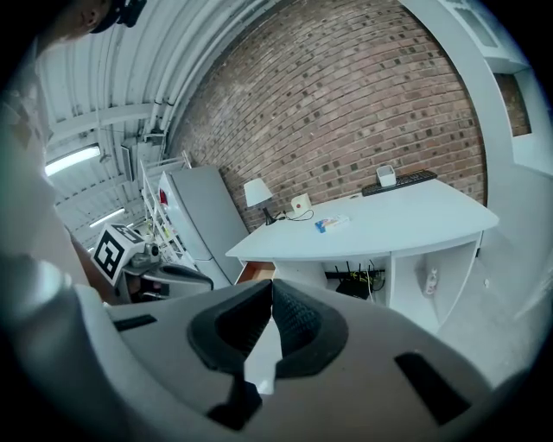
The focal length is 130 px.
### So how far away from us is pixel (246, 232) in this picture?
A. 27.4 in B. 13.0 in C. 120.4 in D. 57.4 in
D

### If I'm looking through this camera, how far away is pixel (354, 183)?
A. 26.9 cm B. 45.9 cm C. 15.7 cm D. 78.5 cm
D

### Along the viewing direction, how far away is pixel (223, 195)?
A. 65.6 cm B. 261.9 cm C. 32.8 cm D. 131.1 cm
D

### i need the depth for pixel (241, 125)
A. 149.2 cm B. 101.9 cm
B

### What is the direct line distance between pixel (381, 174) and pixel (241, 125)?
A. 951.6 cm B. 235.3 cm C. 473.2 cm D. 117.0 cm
D

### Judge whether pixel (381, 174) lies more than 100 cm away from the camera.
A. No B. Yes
A

